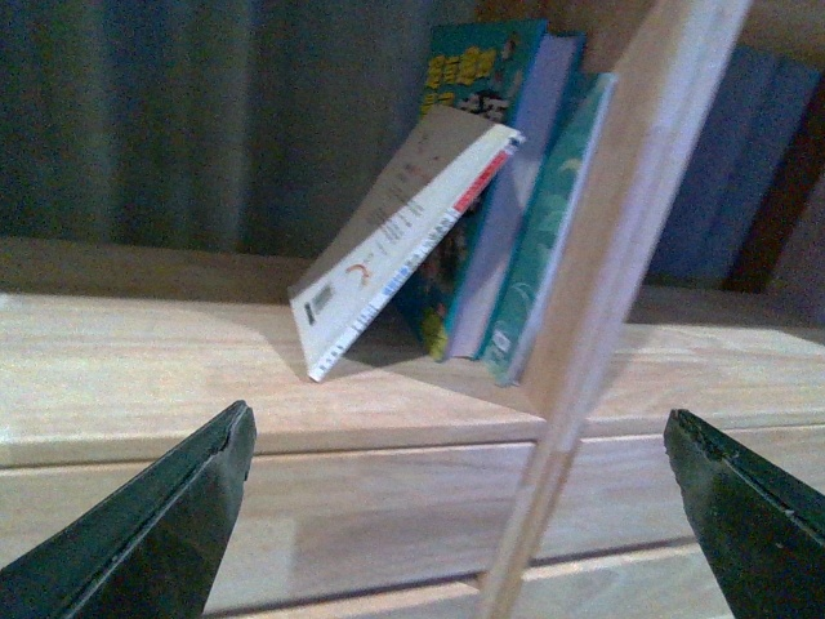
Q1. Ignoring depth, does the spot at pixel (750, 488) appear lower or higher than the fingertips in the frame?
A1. lower

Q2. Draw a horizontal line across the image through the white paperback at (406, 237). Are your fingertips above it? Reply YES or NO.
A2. NO

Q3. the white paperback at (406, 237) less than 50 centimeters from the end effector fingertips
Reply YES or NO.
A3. YES

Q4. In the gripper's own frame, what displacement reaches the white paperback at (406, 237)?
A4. 1.2 centimeters to the left; 5.8 centimeters down; 24.9 centimeters forward

